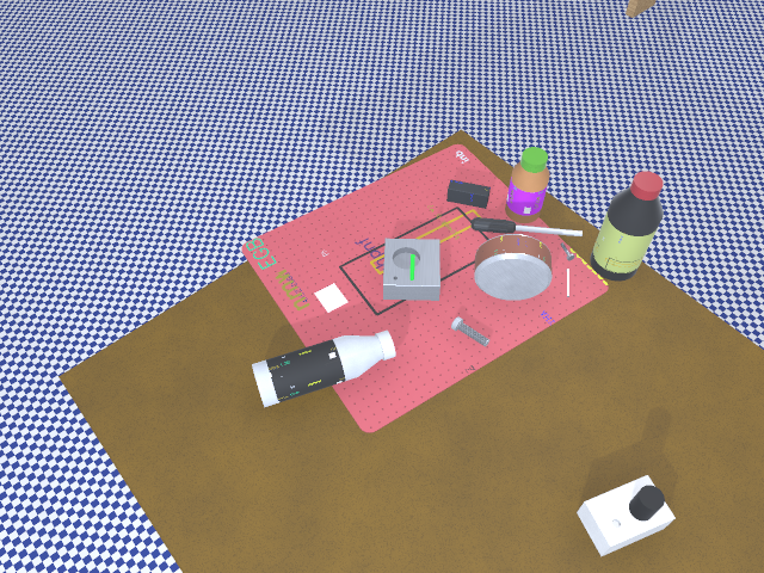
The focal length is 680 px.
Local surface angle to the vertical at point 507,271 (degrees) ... 0
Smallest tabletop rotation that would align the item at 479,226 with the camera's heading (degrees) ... 81
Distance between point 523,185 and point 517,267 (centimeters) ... 13
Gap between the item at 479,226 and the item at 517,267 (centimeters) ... 6
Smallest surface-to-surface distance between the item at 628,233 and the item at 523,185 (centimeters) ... 8
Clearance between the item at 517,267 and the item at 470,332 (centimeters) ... 4
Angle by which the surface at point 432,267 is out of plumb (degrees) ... 90
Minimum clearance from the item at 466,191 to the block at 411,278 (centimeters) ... 9
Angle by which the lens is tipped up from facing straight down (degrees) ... 36
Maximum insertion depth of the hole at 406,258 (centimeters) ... 1
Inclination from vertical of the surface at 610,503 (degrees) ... 90
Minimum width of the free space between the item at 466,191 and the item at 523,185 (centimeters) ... 2
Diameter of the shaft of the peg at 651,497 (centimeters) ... 2
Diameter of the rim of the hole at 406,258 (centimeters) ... 3
